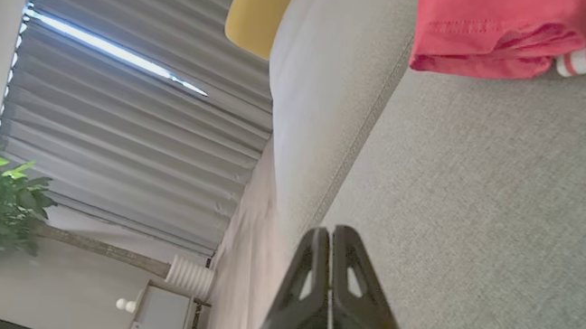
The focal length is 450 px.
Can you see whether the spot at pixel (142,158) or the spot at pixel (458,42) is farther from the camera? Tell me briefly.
Looks like the spot at pixel (142,158).

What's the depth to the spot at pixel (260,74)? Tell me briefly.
Looks like 3.73 m.

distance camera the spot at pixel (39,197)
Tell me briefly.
About 3.29 m.

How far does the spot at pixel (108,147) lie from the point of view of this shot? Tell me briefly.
About 3.96 m.

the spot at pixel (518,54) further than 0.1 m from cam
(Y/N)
Y

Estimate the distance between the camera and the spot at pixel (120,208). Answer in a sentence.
I'd estimate 4.15 m.

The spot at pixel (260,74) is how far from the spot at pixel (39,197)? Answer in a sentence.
They're about 1.88 m apart.

